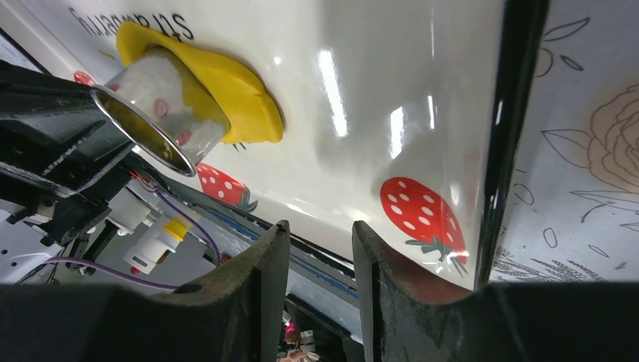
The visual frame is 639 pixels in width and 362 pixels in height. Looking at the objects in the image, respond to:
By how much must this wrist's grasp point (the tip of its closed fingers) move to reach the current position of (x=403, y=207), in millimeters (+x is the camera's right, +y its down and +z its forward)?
(41, -7, 14)

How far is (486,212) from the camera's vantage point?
130mm

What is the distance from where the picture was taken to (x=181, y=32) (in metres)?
0.15

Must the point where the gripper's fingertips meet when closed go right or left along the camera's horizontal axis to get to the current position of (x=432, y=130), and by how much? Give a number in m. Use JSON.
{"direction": "right", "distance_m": 0.039}

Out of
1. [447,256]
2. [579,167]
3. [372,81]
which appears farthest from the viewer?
[447,256]

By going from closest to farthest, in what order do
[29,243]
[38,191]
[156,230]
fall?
[38,191] < [29,243] < [156,230]

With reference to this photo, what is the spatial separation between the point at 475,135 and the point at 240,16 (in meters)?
0.09

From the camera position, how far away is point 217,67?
143 mm

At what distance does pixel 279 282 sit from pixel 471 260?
106 millimetres

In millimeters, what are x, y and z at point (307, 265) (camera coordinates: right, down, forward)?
(-18, 96, 389)

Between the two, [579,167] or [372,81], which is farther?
[372,81]

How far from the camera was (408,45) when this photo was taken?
0.09 meters

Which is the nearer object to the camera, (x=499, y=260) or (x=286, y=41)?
(x=286, y=41)

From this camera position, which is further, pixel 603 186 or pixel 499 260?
pixel 499 260

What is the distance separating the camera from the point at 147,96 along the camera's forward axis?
0.14 m

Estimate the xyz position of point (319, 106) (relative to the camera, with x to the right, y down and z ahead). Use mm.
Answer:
(-1, -33, 137)

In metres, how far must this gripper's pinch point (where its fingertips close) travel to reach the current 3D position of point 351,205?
0.05

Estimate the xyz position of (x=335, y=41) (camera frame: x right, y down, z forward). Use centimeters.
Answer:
(0.4, -4.6, 10.5)

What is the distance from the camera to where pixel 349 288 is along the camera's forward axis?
0.37 m

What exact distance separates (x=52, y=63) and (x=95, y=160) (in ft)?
0.45

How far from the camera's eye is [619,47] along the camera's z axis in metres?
0.06

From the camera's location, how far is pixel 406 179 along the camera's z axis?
0.14 meters

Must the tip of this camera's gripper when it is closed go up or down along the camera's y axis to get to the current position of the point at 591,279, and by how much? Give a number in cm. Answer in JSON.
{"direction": "down", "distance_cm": 1.8}

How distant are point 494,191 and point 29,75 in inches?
9.32

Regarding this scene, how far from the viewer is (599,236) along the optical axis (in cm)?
10.4

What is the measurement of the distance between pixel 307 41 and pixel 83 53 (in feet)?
0.69

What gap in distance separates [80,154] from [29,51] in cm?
16.3
